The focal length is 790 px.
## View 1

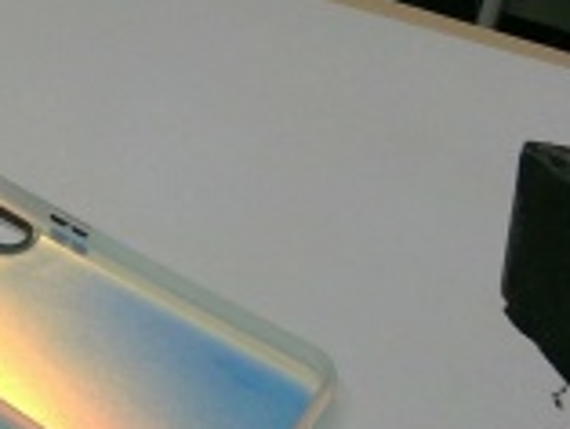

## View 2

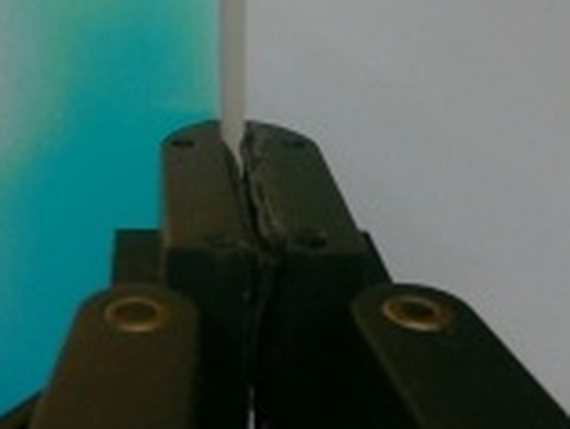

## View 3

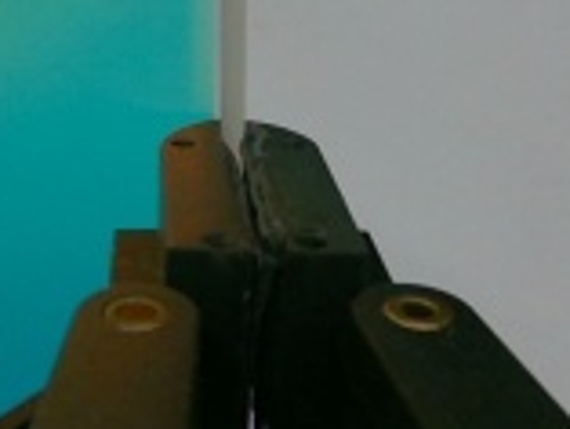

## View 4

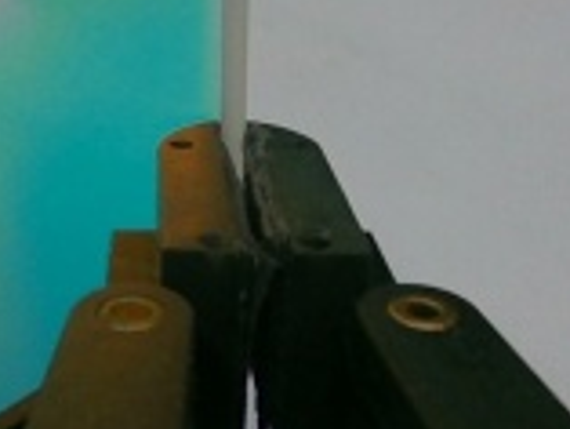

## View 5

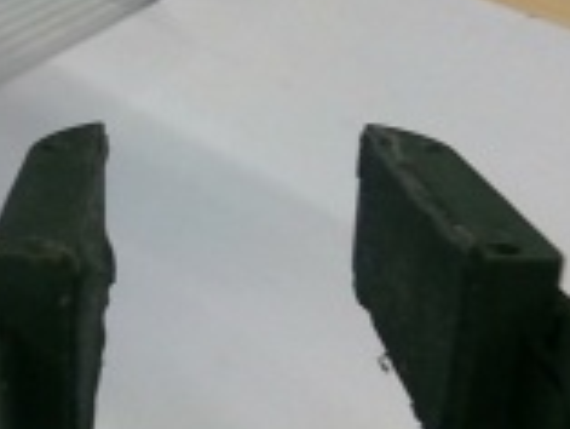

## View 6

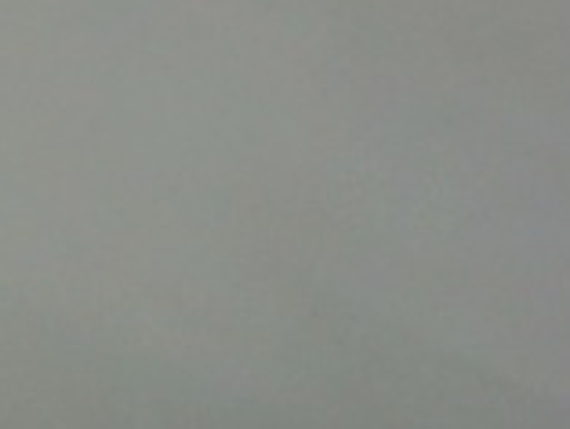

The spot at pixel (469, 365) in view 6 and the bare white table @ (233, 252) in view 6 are 6.4cm apart.
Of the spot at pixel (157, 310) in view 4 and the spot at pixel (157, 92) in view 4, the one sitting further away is the spot at pixel (157, 92) in view 4.
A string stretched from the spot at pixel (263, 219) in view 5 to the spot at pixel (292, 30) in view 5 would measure 13.3cm.
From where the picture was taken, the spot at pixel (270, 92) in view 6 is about 25.9cm away.
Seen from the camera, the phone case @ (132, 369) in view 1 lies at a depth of 22.9cm.
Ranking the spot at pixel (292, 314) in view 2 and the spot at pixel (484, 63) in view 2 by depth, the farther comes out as the spot at pixel (484, 63) in view 2.
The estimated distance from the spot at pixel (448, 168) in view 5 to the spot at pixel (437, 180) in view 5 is 0.4cm.
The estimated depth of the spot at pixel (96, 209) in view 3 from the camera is 14.4cm.
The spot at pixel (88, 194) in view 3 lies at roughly 14.2cm from the camera.
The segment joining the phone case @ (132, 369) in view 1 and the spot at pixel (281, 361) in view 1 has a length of 4.5cm.
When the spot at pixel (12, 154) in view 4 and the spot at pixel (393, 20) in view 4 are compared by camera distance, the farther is the spot at pixel (393, 20) in view 4.
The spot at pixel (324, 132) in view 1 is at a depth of 36.1cm.
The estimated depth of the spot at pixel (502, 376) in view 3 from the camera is 6.6cm.
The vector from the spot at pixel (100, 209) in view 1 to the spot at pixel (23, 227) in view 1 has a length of 3.0cm.
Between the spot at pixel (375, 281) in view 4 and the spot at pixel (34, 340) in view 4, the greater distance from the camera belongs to the spot at pixel (34, 340) in view 4.
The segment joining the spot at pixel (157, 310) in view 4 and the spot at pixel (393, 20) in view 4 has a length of 30.9cm.
